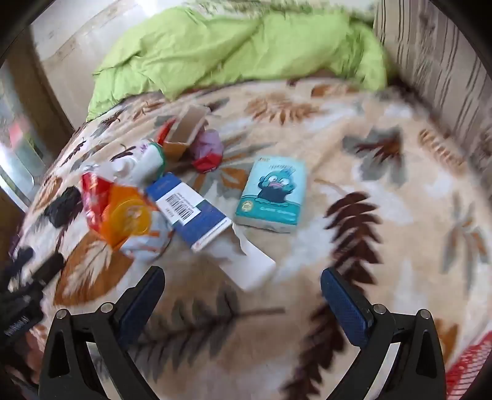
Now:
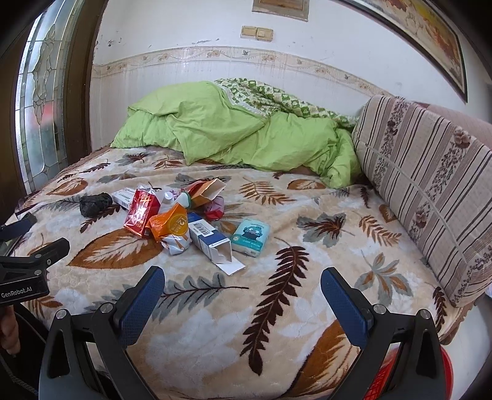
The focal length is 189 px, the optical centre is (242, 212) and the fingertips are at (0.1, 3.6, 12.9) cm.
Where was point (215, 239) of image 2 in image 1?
[203, 226]
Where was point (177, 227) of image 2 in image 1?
[132, 223]
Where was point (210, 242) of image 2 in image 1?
[194, 239]
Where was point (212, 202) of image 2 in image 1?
[197, 144]
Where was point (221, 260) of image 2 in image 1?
[227, 255]
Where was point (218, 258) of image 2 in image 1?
[220, 254]
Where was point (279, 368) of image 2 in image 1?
out of view
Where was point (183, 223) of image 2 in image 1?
[137, 214]
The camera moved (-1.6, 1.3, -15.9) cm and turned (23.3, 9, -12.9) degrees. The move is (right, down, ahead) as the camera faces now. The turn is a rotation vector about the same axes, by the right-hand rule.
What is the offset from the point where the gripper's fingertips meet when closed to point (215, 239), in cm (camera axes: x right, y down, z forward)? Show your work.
Match in image 1: (203, 226)
Lens distortion: small
With the camera's turn undone = (203, 226) rotated by (-23.3, -9, 12.9) degrees = (152, 298)
Shift in x = 152 - 215 = -63 px
Pixels from centre = 152 - 242 = -90 px
Depth = (focal length * move right - pixels from centre * move ahead) / shift = (189 * (-1.6) - (-90) * (-15.9)) / (-63) = (-302.4 - 1431) / (-63) = -1733.4 / (-63) = 27.5 cm
Right of the camera = (x - centre x) * depth / focal length = (215 - 242) * 27.5 / 189 = -3.9 cm
Down from the camera = (y - centre y) * depth / focal length = (239 - 212) * 27.5 / 189 = 3.9 cm
Offset = (right, down, depth) - fingertips = (-3.9, 3.9, 27.5) - (0.1, 3.6, 12.9) = (-4.0, 0.3, 14.6) cm
Would closing now pinch that exact spot? no
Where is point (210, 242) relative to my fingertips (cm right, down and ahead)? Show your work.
Match in image 1: (194, 239)
Lens distortion: small
With the camera's turn undone = (194, 239) rotated by (-23.3, -9, 12.9) degrees = (135, 313)
Shift in x = 135 - 210 = -75 px
Pixels from centre = 135 - 242 = -107 px
Depth = (focal length * move right - pixels from centre * move ahead) / shift = (189 * (-1.6) - (-107) * (-15.9)) / (-75) = (-302.4 - 1701.3) / (-75) = -2003.7 / (-75) = 26.7 cm
Right of the camera ≈ -4.6 cm
Down from the camera ≈ 4.4 cm
Offset = (right, down, depth) - fingertips = (-4.6, 4.4, 26.7) - (0.1, 3.6, 12.9) = (-4.7, 0.8, 13.8) cm
Would closing now pinch that exact spot? no
